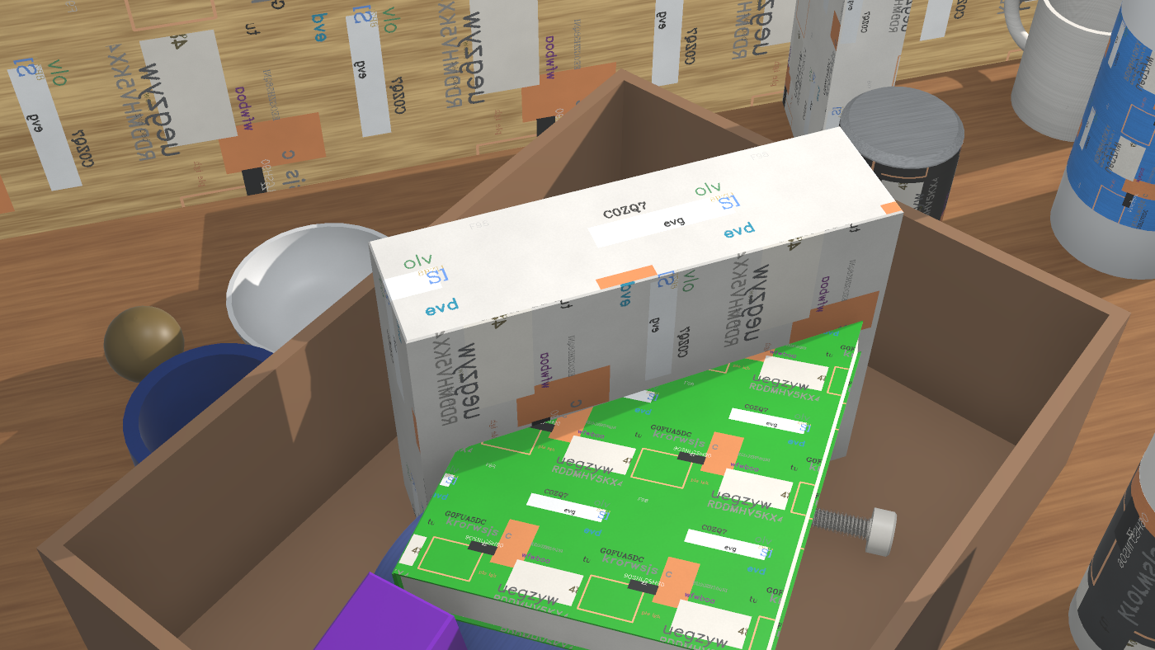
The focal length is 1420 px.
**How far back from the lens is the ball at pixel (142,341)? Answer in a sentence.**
The ball at pixel (142,341) sits about 30.2 in away.

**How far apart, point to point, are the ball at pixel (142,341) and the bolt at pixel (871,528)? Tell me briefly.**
About 15.6 in, straight-line.

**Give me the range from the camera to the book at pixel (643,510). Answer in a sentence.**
Its depth is about 23.8 in.

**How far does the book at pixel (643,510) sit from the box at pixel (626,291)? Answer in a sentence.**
It comes to 3.7 in.

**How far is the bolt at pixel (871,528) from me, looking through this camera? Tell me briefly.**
Estimated at 27.7 in.

